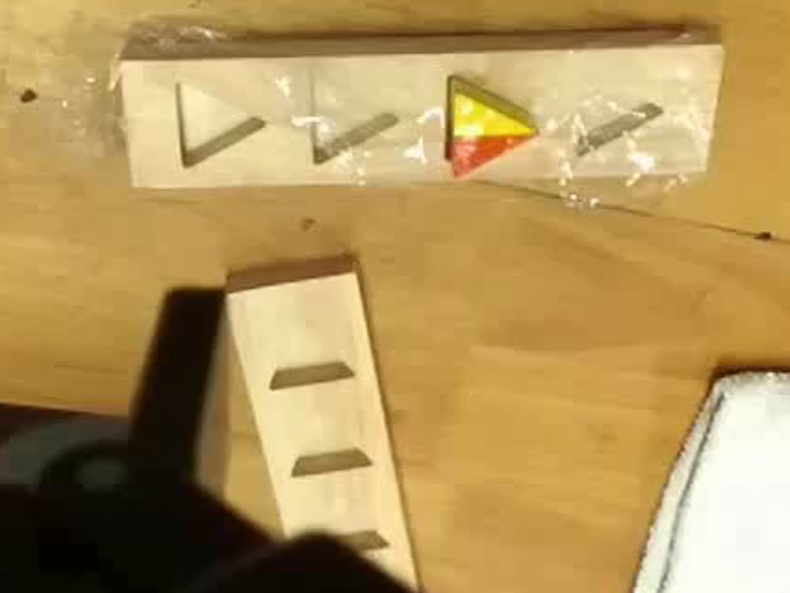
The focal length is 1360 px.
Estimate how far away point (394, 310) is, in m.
0.55
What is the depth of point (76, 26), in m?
0.49
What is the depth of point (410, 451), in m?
0.59
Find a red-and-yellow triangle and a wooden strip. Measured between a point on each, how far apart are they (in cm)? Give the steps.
Red-and-yellow triangle: at (488, 121), depth ≈ 48.0 cm
Wooden strip: at (299, 315), depth ≈ 53.6 cm
Difference in the image plane ≈ 10.2 cm
Depth difference = 53.6 - 48.0 = 5.6 cm
Total distance = √(difference in the image plane² + depth difference²) = √(10.2² + 5.6²) = 11.6 cm
